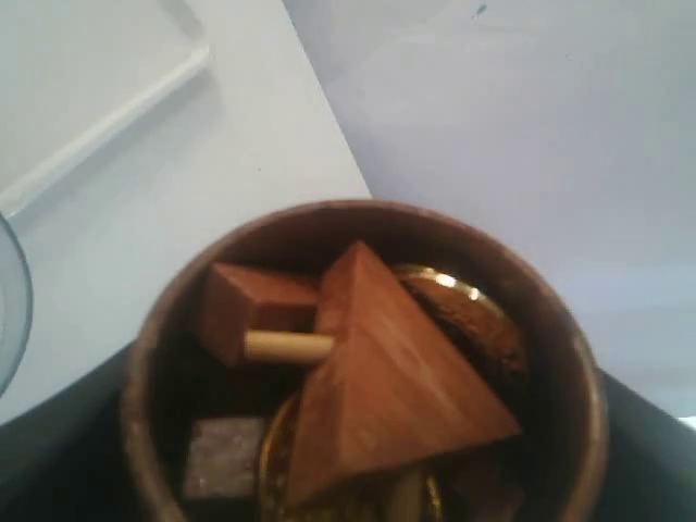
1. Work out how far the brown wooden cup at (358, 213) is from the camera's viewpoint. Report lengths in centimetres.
10.3
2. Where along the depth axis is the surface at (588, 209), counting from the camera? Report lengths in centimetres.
51.0
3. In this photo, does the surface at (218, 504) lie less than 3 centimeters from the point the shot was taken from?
No.
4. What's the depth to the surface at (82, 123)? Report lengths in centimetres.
33.5
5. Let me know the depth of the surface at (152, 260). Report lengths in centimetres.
34.8
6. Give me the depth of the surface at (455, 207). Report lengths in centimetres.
58.1
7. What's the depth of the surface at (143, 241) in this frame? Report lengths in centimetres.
34.7
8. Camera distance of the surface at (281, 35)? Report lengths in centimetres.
51.9
